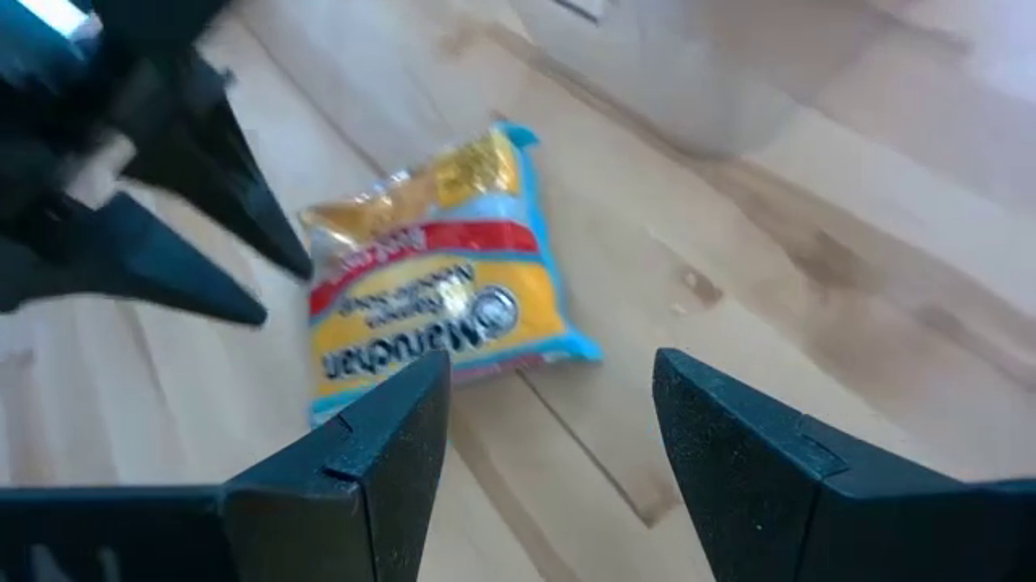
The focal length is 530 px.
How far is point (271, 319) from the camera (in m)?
0.307
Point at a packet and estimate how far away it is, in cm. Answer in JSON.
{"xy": [437, 280], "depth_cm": 22.8}
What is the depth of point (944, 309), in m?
0.187
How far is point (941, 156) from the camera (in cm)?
20.5
